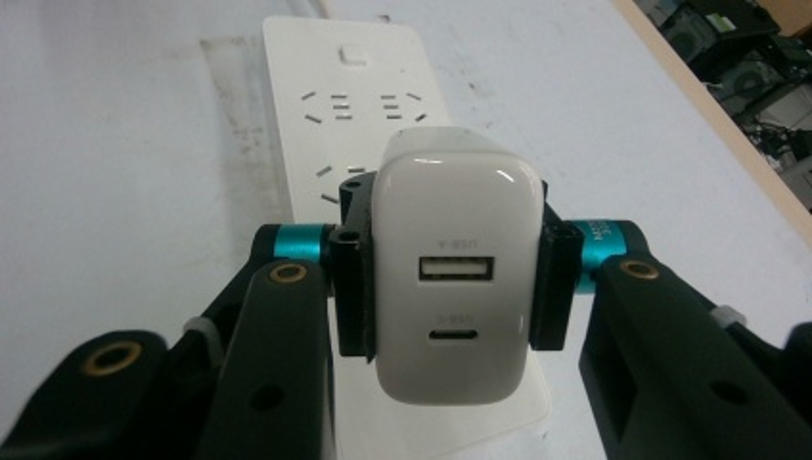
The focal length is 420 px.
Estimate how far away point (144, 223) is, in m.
0.176
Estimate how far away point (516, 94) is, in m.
0.285
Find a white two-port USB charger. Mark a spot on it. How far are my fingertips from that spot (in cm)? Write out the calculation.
Where the fingertips would meet: at (438, 253), depth ≈ 11.2 cm
White two-port USB charger: at (452, 278), depth ≈ 8.3 cm
Forward = object depth − fingertip depth = 8.3 − 11.2 = -2.9 cm
Right of the fingertips ≈ 0.1 cm
Down from the fingertips ≈ 0.3 cm
Total distance = √(forward² + right² + down²) = √((-2.9)² + 0.1² + 0.3²) = 2.9 cm
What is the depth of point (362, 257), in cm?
8.1
